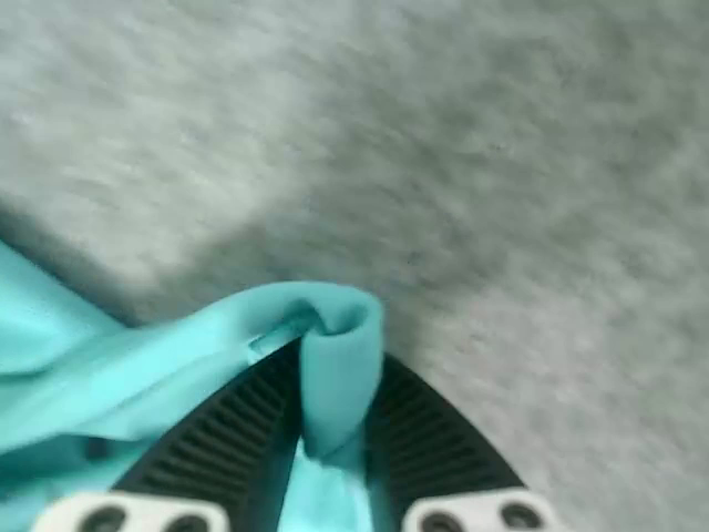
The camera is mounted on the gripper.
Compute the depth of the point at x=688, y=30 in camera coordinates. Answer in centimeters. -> 10.3
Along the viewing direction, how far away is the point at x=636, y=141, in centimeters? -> 11.2
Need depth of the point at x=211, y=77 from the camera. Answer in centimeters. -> 11.0
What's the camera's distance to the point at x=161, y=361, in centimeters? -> 12.1
